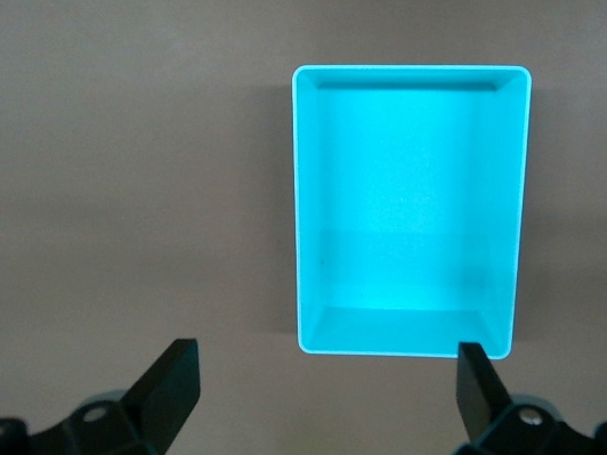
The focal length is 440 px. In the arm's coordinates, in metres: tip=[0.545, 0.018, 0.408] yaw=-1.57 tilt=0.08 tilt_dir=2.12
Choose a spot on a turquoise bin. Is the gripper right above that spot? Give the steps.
Turquoise bin: pixel (410, 152)
Going straight down, the gripper lands at: (370, 188)
Offset right in the image ≈ 0.050 m
Offset up in the image ≈ 0.046 m
Image right, in the arm's axes = (cos(yaw), sin(yaw)) = (cos(-1.57), sin(-1.57)) = (0.001, -1.000)
Image up, in the arm's axes = (-sin(yaw), cos(yaw)) = (1.000, 0.001)
Move = offset right × image right + offset up × image up = 0.050 × (0.001, -1.000) + 0.046 × (1.000, 0.001) = (0.046, -0.050) m
New position = tip + move = (0.545, 0.018) + (0.046, -0.050) = (0.591, -0.032) m
Distance to move = √(0.046² + (-0.050)²) = 0.068 m
Lined up (within 0.02 m)? 0.068 ≥ 0.02, so no
